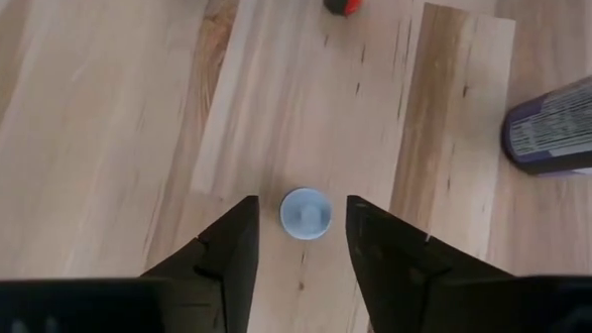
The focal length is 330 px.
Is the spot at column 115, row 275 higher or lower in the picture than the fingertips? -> lower
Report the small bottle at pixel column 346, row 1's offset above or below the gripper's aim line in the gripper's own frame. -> 68 mm up
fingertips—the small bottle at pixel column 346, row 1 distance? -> around 96 mm
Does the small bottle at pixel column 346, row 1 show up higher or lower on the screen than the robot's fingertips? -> higher
